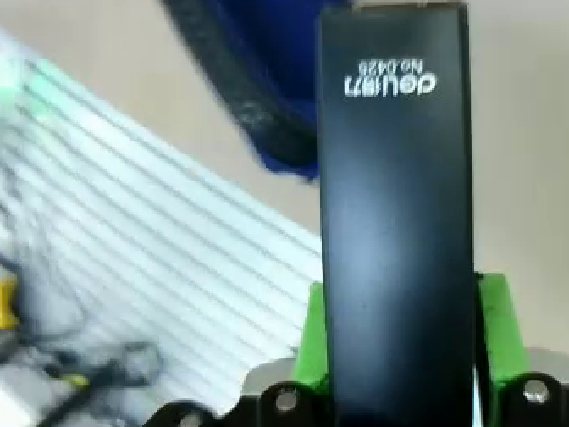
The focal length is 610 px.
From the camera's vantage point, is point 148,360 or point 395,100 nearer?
point 395,100

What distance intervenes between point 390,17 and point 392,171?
0.027m

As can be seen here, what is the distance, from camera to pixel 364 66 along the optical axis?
103 millimetres

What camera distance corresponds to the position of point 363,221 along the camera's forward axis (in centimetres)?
10.7

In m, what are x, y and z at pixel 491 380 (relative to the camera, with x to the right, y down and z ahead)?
(0.037, 0.031, 0.107)

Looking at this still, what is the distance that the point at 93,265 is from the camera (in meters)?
0.718

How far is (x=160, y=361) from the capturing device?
72.4 centimetres

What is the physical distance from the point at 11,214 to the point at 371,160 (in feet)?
2.460

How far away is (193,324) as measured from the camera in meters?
0.675

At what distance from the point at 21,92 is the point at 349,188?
67.2 centimetres

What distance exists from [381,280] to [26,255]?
2.482 feet

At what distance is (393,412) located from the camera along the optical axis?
11.1 centimetres

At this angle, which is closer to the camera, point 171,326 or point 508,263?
point 508,263

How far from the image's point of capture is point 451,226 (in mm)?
104

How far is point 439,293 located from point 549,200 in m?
0.246

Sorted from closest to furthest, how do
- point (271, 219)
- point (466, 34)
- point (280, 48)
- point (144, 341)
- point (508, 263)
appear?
point (466, 34) → point (280, 48) → point (508, 263) → point (271, 219) → point (144, 341)

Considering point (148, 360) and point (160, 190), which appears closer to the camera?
point (160, 190)

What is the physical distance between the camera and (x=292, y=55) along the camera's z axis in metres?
0.296

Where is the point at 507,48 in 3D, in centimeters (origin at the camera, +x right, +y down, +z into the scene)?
(11.6, -8.7, 30.2)

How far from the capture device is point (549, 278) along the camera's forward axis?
0.336 m

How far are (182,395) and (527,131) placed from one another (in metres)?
0.559

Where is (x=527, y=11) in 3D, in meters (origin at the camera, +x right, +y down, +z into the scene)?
(0.125, -0.105, 0.291)

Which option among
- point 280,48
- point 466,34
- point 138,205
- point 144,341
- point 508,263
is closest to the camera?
point 466,34
